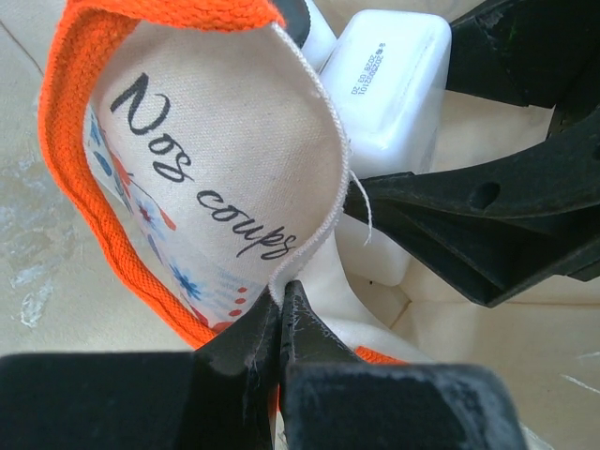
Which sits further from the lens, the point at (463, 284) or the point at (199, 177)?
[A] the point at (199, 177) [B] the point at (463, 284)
[B]
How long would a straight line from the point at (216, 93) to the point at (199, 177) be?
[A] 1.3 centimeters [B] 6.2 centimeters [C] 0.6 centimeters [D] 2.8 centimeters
[D]
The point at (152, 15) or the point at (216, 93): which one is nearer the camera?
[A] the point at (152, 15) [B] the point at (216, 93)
[A]
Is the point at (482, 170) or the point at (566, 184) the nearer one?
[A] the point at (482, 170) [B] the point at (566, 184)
[B]
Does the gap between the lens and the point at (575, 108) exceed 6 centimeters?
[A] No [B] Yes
[B]
